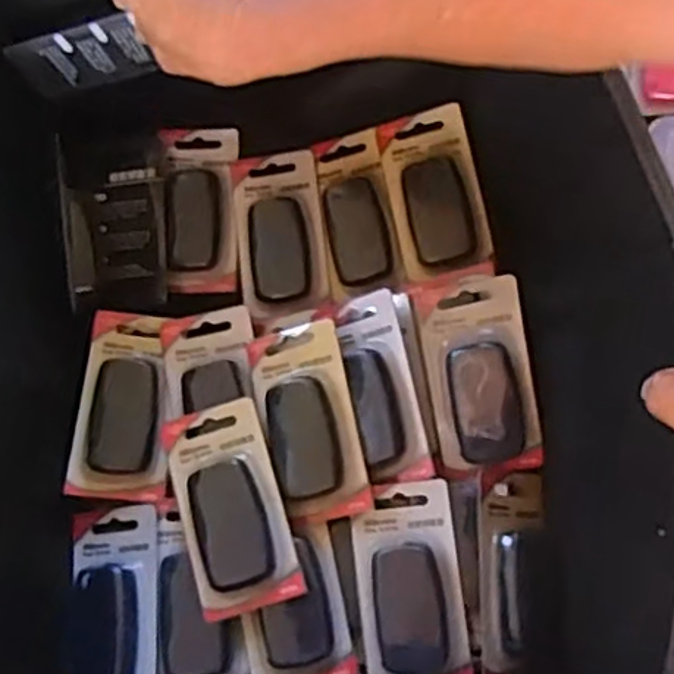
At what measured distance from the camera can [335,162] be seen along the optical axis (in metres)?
0.556

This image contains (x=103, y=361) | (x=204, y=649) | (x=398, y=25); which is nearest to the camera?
(x=398, y=25)

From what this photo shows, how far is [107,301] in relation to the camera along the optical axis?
1.735 feet

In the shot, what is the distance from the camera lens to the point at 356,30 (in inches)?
14.33

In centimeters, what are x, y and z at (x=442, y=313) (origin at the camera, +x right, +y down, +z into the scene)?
(5.8, -1.3, 47.5)

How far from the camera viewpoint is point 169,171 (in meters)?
0.575

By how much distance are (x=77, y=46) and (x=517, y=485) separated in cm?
34.8

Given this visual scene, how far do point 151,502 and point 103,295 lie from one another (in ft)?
0.429

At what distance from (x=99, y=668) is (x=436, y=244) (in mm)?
309

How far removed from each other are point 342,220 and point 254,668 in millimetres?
270

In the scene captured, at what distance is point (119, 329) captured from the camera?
52.0cm

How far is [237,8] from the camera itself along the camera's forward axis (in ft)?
1.277

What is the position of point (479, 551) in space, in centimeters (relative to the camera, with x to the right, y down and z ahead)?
(7.8, 11.7, 47.2)

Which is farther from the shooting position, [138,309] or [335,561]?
[138,309]

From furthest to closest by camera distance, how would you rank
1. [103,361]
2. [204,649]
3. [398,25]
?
1. [103,361]
2. [204,649]
3. [398,25]

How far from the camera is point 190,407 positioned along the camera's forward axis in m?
0.486

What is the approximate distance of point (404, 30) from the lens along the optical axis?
1.160 feet

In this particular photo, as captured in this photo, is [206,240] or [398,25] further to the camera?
[206,240]

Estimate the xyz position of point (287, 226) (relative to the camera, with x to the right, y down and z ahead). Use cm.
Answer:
(-3.2, -6.9, 54.6)

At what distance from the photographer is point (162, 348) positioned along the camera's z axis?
0.518 metres

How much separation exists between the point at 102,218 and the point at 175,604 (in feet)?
0.813
